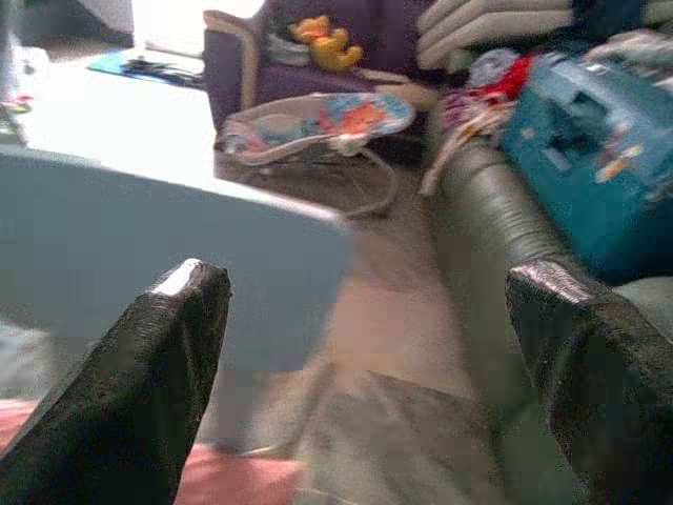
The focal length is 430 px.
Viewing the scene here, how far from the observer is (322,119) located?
1.452 metres

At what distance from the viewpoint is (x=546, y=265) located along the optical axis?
0.095 metres

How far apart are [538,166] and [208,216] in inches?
29.54

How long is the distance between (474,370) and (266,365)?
651mm

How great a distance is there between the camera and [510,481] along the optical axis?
80.2cm

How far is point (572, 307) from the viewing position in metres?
0.076

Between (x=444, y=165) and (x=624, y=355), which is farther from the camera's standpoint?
(x=444, y=165)

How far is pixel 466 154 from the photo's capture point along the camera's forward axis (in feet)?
3.686

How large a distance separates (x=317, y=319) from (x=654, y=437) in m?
0.356

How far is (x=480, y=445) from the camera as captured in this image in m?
0.887

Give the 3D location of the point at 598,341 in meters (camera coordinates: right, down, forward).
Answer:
(0.043, 0.015, 0.070)

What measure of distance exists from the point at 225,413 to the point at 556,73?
2.943 feet

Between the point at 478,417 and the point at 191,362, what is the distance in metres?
0.979

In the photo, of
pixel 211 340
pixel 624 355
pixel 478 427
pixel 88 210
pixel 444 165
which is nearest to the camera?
pixel 624 355

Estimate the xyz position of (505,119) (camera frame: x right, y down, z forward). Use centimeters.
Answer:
(42.8, -32.9, 110.0)

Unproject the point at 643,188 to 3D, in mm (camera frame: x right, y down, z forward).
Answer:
(432, -83, 608)

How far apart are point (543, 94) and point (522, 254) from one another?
373 mm

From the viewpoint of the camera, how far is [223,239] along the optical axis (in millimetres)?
371

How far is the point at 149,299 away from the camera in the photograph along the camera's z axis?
2.94 inches

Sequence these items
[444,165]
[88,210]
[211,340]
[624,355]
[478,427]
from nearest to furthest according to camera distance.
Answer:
[624,355] → [211,340] → [88,210] → [478,427] → [444,165]

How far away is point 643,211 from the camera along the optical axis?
0.608m

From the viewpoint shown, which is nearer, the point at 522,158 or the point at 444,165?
the point at 522,158

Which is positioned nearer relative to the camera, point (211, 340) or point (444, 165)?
point (211, 340)
